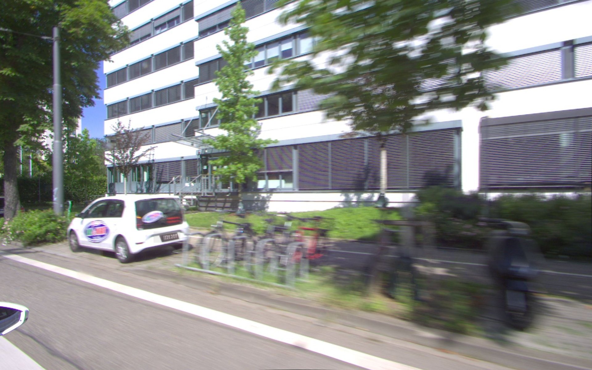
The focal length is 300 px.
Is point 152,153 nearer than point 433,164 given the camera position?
No

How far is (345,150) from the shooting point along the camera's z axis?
15925mm

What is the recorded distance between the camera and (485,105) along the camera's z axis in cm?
462

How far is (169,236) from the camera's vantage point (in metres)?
7.30

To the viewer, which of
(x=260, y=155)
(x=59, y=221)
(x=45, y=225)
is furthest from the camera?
(x=260, y=155)

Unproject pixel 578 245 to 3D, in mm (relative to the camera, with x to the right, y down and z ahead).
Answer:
(5802, 1084, 6229)

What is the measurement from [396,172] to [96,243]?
39.9 ft

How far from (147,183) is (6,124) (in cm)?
1661

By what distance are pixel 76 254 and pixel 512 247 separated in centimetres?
905

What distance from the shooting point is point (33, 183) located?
30.6 meters

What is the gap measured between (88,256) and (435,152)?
13.4 m

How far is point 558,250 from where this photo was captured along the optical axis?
649 centimetres

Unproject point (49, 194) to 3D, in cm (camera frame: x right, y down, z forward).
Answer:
(-2592, 37, 3174)

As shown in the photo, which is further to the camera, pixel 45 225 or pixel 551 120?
pixel 551 120

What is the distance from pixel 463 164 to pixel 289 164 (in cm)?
912

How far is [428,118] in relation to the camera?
4070 mm

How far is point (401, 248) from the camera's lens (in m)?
7.80

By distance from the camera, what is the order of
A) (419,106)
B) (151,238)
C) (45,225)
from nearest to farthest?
(419,106)
(151,238)
(45,225)

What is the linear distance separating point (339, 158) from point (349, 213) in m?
5.83

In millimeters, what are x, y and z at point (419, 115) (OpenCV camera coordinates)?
(1734, -1017, 4257)

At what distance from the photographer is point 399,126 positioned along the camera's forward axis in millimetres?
4188

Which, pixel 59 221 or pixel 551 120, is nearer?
pixel 59 221

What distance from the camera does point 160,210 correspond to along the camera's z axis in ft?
27.9
